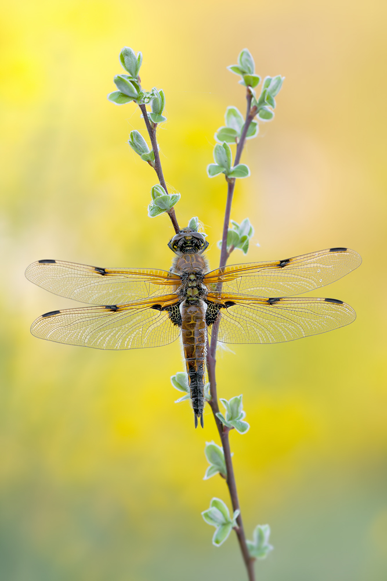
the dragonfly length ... 78 mm
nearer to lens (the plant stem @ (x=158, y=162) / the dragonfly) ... the plant stem
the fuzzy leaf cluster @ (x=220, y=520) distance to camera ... 122 mm
